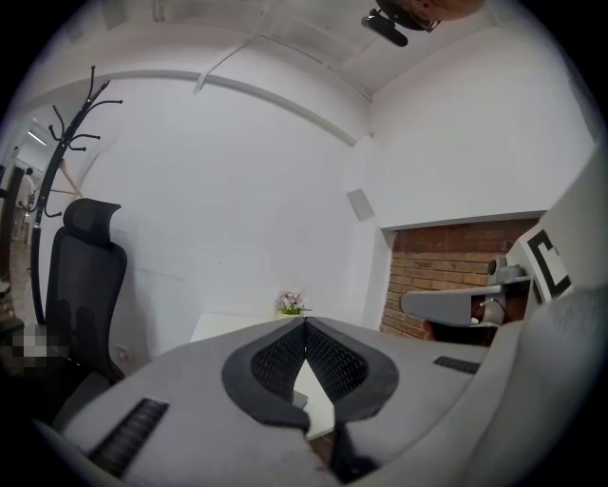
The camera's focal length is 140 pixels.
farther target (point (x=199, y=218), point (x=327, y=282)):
point (x=327, y=282)
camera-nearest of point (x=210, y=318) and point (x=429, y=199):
point (x=210, y=318)
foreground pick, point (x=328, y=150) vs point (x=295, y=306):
point (x=295, y=306)
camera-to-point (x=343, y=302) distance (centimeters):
97
